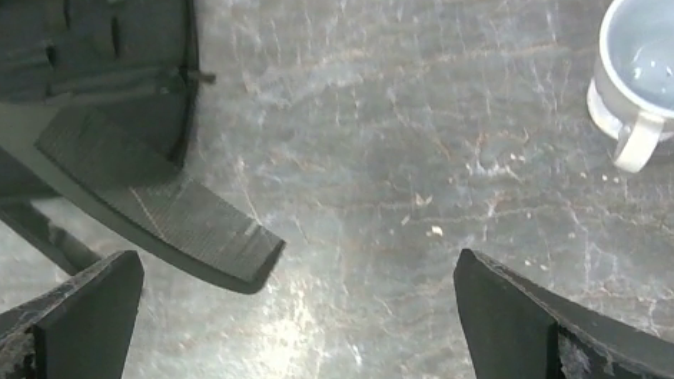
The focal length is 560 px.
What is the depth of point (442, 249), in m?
0.40
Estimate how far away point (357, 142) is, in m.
0.43
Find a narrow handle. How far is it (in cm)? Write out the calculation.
Pixel: (640, 138)
Endpoints: (627, 171), (646, 114)
Size in the image = √((646 − 627)² + (171 − 114)²) = 60 px
True size ≈ 3.2 cm
Distance = focal length × true size ÷ size in the image = 560 × 3.2 ÷ 60 = 29.9 cm
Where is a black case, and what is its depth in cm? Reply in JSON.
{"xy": [105, 40], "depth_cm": 49.4}
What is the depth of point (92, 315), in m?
0.12
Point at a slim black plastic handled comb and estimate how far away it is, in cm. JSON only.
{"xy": [93, 162], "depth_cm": 21.7}
